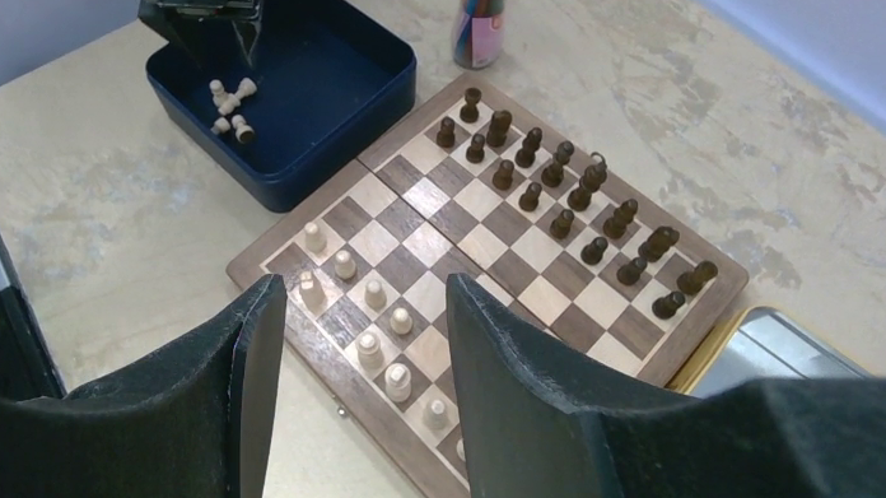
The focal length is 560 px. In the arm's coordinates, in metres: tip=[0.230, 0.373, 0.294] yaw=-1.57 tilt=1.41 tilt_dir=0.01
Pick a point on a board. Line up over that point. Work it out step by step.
Board: at (410, 208)
Spot straight below the gripper: (387, 434)
Offset right in the picture ≈ 0.021 m
Offset up in the picture ≈ 0.173 m
Picture right, in the arm's axes = (cos(yaw), sin(yaw)) = (cos(-1.57), sin(-1.57)) = (0.001, -1.000)
Picture up, in the arm's axes = (-sin(yaw), cos(yaw)) = (1.000, 0.001)
Move = offset right · picture right + offset up · picture up = 0.021 · (0.001, -1.000) + 0.173 · (1.000, 0.001) = (0.173, -0.021) m
Goal = tip + move = (0.230, 0.373) + (0.173, -0.021) = (0.403, 0.352) m
Length of the move = √(0.173² + (-0.021)²) = 0.174 m
Lined up already (within 0.02 m)? 0.174 ≥ 0.02, so no
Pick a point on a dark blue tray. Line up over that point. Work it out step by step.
Dark blue tray: at (335, 65)
Spot straight below the gripper: (387, 434)
Offset right in the picture ≈ -0.048 m
Offset up in the picture ≈ 0.350 m
Picture right, in the arm's axes = (cos(yaw), sin(yaw)) = (cos(-1.57), sin(-1.57)) = (0.001, -1.000)
Picture up, in the arm's axes = (-sin(yaw), cos(yaw)) = (1.000, 0.001)
Move = offset right · picture right + offset up · picture up = -0.048 · (0.001, -1.000) + 0.350 · (1.000, 0.001) = (0.350, 0.048) m
Goal = tip + move = (0.230, 0.373) + (0.350, 0.048) = (0.580, 0.421) m
Length of the move = √(0.350² + 0.048²) = 0.353 m
Lined up already (within 0.02 m)? 0.353 ≥ 0.02, so no
